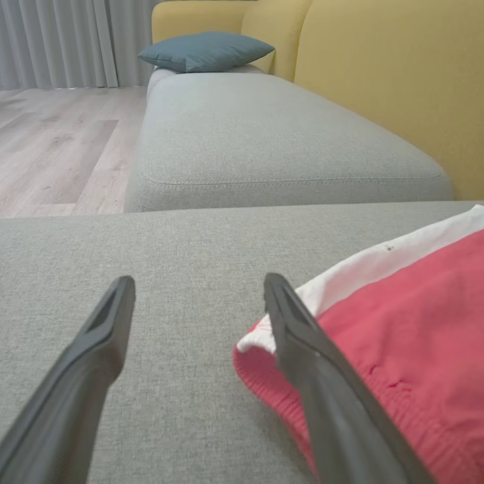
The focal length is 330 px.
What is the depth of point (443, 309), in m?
0.165
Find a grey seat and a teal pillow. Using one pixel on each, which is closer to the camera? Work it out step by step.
Grey seat: at (189, 431), depth: about 15.2 cm
Teal pillow: at (208, 51), depth: about 141.9 cm
Compare the depths: 15.2 < 141.9
Closer to the camera: grey seat
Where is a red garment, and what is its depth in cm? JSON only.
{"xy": [480, 338], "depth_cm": 15.1}
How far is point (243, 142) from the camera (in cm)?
57.3
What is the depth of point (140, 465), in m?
0.141
